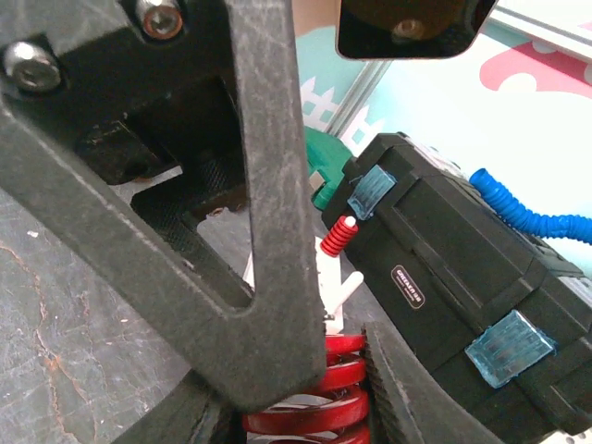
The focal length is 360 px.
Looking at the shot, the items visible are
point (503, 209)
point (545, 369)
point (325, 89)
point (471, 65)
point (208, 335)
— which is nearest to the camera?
point (208, 335)

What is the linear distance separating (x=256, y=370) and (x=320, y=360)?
1.1cm

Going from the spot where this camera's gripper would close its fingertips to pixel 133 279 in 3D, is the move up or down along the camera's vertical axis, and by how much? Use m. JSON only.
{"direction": "up", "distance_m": 0.024}

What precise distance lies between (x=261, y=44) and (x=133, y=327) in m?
0.274

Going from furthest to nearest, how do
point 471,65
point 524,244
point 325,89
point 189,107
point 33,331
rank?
point 325,89
point 471,65
point 524,244
point 33,331
point 189,107

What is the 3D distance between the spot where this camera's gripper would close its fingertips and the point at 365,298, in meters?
0.408

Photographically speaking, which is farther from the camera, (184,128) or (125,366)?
(125,366)

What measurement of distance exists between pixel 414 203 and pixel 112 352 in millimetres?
368

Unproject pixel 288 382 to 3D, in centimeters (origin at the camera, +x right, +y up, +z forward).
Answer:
(-0.1, -2.8, 6.1)

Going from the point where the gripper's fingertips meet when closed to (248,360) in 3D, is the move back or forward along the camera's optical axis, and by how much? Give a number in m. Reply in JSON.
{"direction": "back", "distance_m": 0.035}

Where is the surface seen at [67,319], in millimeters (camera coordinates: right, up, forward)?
(-163, -72, 257)

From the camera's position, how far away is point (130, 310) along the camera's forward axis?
290 millimetres

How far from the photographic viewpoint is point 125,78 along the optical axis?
6.4 centimetres

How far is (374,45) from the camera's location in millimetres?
110

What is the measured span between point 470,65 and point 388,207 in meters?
0.365

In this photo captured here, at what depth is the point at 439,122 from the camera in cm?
67.4

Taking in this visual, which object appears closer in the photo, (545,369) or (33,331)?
(33,331)

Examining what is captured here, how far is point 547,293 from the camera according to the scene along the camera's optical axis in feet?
1.125

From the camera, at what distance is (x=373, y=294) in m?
0.501

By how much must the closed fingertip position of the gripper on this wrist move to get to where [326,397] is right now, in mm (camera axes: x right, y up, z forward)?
(6, -6, -16)

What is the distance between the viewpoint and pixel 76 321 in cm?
25.9

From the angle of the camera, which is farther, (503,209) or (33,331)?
(503,209)

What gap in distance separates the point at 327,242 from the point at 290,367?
428 mm

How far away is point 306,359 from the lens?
0.201 feet

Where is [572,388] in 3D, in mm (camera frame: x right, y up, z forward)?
(249, -149, 317)

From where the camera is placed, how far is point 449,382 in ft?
1.329

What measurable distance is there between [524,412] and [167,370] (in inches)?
13.09
